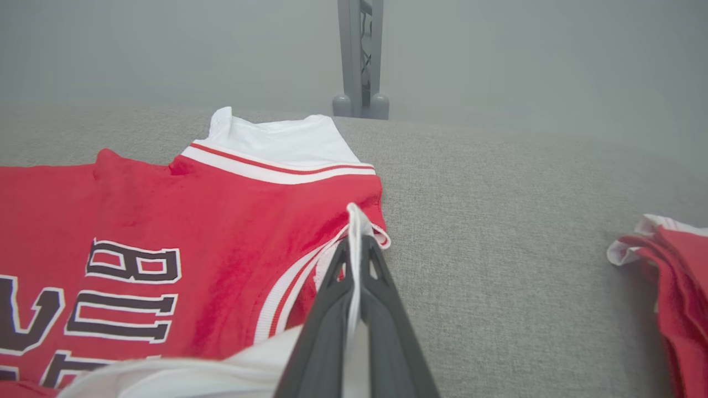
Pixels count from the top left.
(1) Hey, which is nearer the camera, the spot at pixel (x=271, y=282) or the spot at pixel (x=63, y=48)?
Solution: The spot at pixel (x=271, y=282)
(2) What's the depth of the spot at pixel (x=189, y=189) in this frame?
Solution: ~7.8 inches
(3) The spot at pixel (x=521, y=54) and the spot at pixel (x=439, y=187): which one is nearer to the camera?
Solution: The spot at pixel (x=439, y=187)
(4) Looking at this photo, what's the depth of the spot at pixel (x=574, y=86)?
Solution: ~17.9 inches
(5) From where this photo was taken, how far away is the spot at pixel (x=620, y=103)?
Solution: ~18.0 inches
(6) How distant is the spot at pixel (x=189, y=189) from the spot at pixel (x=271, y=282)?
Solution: ~4.1 inches
